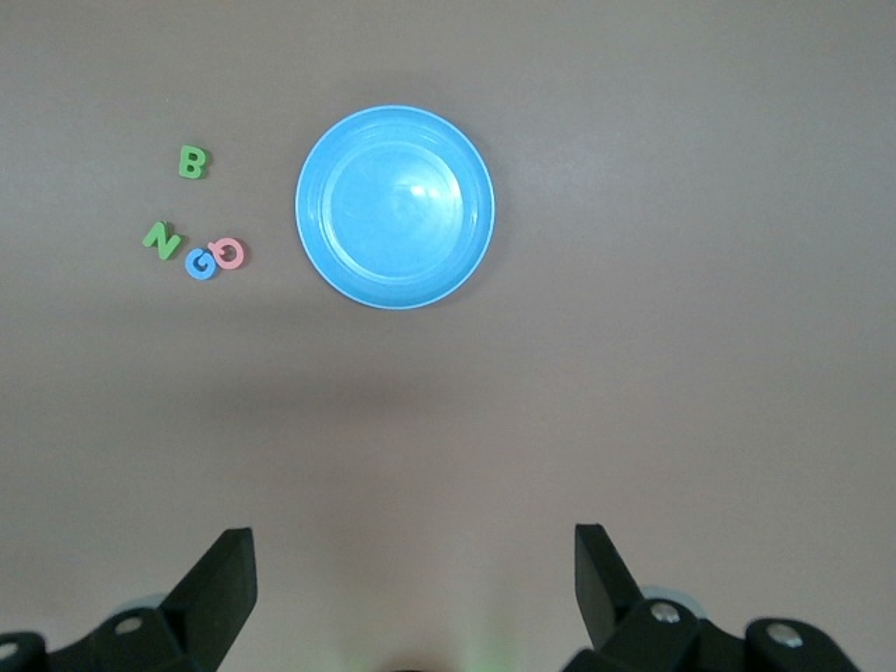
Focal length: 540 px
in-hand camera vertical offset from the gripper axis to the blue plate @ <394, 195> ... up 16.0 centimetres
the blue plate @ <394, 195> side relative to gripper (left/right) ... left
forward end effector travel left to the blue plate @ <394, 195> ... 41.2 centimetres
